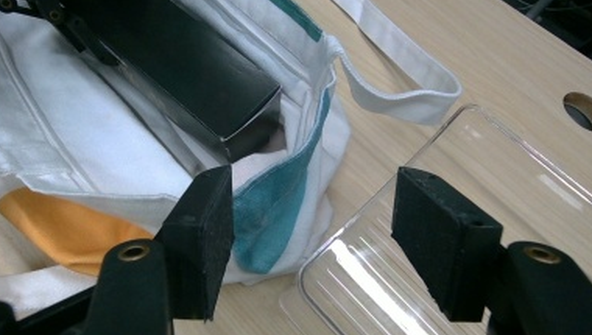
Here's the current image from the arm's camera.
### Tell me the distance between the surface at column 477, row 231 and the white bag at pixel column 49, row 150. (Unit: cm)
21.5 centimeters

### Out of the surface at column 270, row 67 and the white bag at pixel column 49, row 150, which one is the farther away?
The surface at column 270, row 67

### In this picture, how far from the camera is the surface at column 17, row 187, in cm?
18.3 centimeters

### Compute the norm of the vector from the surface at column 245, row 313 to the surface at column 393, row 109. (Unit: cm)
14.9 centimeters

